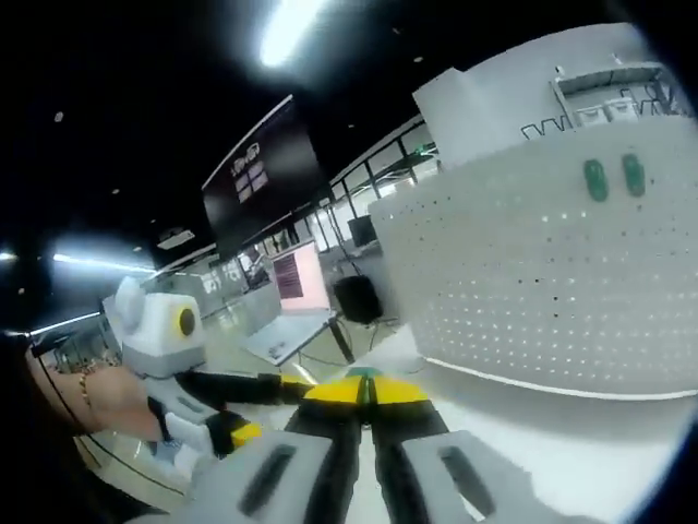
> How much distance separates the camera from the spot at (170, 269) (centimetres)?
469.7 centimetres
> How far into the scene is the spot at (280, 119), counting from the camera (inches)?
20.7 inches
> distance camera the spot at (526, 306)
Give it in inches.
10.1 inches
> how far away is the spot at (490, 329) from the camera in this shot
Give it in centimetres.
32.3 centimetres
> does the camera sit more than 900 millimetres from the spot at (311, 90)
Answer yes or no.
yes
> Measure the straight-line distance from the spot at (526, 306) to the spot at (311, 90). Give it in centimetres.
277.5 centimetres
